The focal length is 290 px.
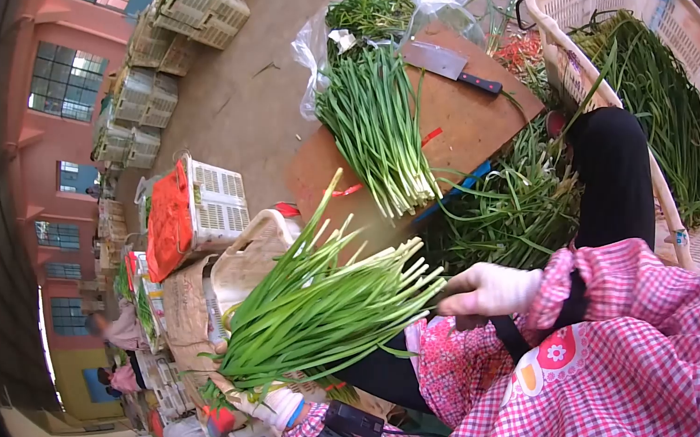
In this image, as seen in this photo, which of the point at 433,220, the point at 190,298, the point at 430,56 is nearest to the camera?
the point at 430,56

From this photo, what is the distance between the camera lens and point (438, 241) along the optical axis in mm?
661

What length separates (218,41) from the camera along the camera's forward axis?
1812mm

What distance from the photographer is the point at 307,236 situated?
0.347 meters

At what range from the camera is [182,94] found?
2.422 metres

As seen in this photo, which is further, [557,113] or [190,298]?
[190,298]

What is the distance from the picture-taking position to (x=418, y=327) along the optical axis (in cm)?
46.8

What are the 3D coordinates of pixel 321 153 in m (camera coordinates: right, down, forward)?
(-0.078, -0.174, 0.756)

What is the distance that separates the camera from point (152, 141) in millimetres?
2793

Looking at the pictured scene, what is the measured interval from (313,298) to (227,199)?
3.949 feet

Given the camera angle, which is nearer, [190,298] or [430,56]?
[430,56]

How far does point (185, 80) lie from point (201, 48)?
52.1 cm

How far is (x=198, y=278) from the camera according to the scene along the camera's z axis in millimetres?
1113

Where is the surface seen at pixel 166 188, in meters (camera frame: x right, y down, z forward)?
(-1.024, -0.151, 1.351)

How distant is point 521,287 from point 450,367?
21.8cm

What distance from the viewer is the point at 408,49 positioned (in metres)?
0.611

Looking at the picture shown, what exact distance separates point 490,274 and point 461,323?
89 millimetres

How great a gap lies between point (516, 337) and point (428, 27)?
0.699 metres

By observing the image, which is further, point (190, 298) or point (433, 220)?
point (190, 298)

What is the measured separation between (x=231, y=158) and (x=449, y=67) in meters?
1.454

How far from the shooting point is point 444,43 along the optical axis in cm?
55.4

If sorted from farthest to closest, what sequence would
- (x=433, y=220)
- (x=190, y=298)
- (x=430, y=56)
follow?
1. (x=190, y=298)
2. (x=433, y=220)
3. (x=430, y=56)

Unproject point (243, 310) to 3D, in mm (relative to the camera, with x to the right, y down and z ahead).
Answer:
(-133, 114, 326)
